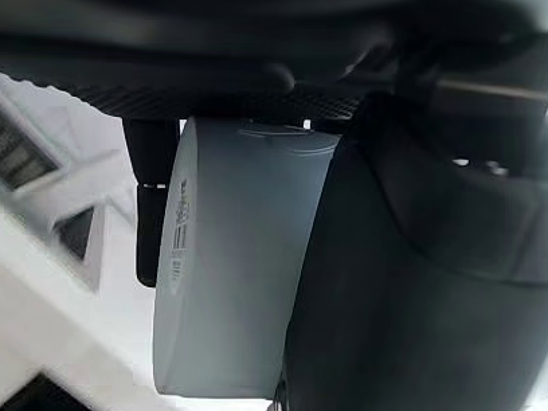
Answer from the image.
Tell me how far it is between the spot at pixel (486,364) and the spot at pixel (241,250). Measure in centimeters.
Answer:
around 4.9 cm
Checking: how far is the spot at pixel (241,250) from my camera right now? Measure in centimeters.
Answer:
around 9.0 cm
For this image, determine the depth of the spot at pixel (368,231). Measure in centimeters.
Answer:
around 6.8 cm
